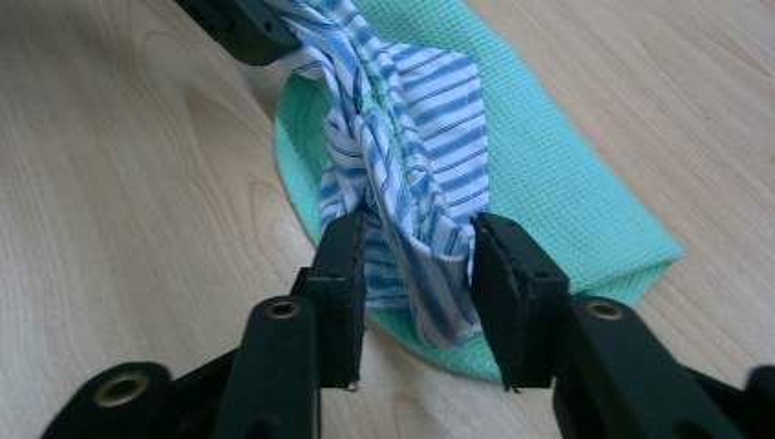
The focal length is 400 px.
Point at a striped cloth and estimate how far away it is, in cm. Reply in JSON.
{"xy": [404, 172], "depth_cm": 11.1}
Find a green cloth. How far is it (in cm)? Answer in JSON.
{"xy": [558, 192], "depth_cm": 15.4}
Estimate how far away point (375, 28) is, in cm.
17.3
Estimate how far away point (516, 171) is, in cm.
15.7
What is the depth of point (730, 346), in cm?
15.4
